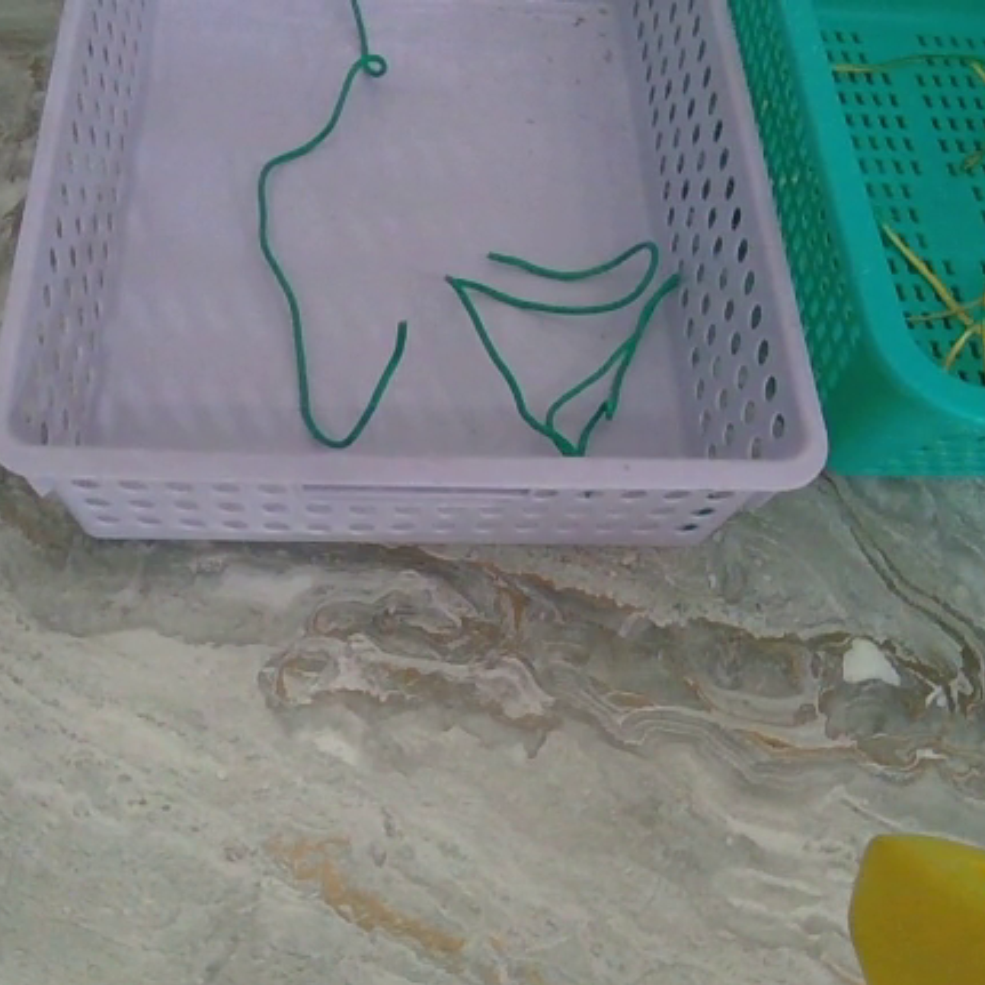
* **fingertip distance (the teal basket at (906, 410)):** 10 in.
